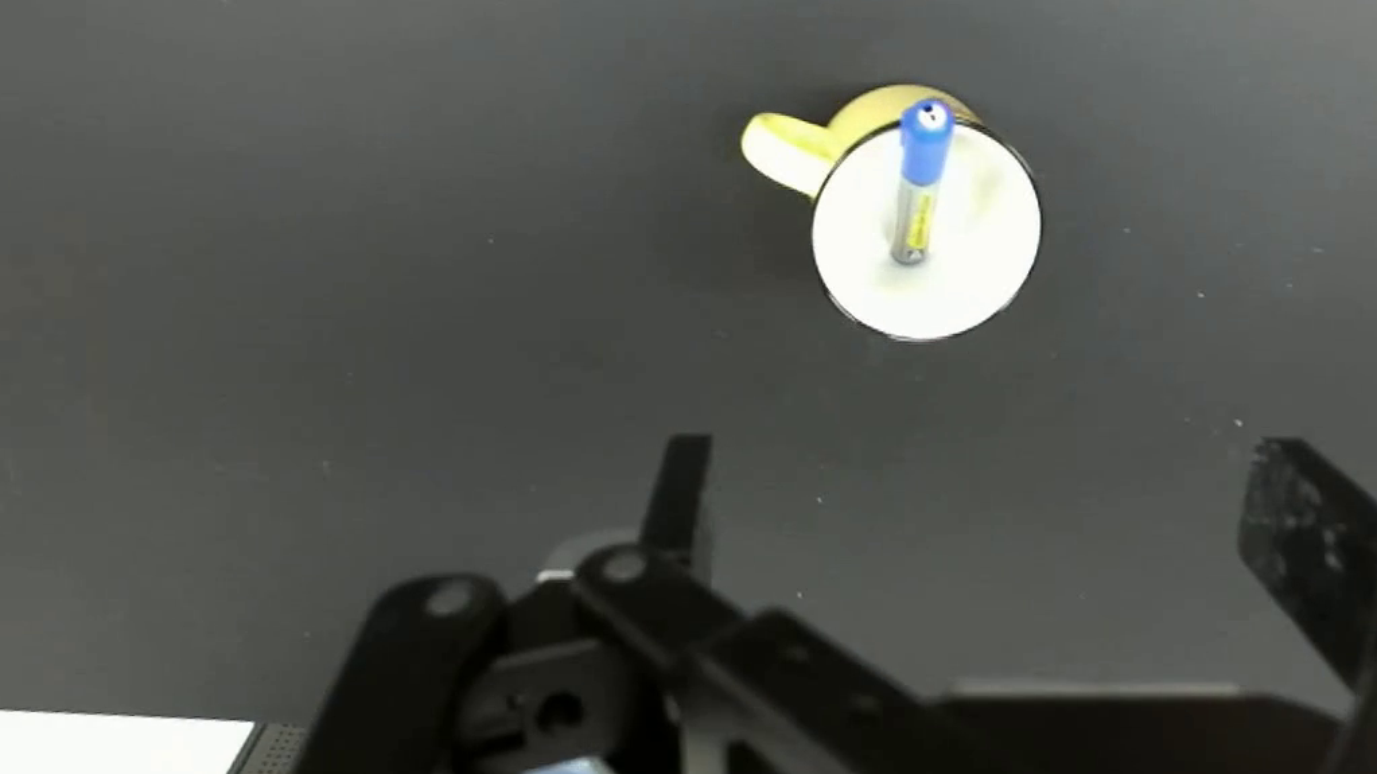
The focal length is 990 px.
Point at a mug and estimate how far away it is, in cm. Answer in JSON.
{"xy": [987, 232], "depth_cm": 40.3}
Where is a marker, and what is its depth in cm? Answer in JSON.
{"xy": [922, 185], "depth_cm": 38.9}
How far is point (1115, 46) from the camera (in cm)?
45.1
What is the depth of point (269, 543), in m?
0.562
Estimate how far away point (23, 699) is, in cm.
61.0
